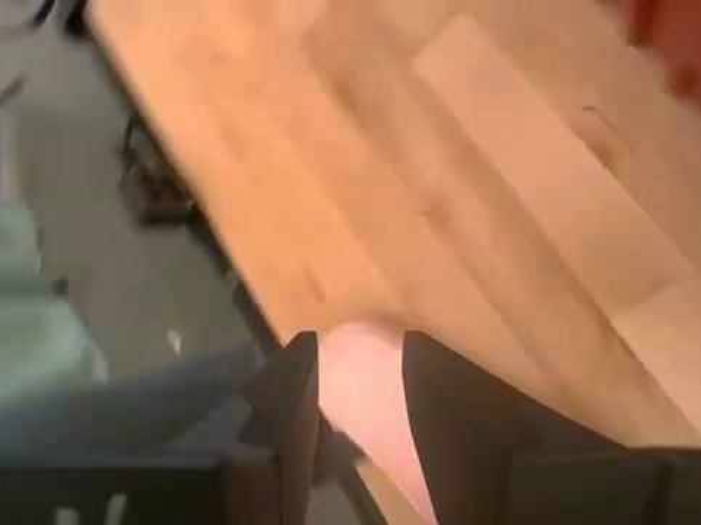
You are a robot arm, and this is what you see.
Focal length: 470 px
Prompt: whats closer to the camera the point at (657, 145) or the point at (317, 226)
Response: The point at (657, 145)

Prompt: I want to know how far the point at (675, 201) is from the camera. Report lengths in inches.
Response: 9.3 inches

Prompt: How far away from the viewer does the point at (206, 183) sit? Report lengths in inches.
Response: 15.4 inches

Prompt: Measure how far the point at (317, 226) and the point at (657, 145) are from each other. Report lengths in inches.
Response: 8.0 inches

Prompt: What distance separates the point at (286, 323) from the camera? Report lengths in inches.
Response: 14.2 inches

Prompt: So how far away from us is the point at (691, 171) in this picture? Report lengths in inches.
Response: 9.2 inches

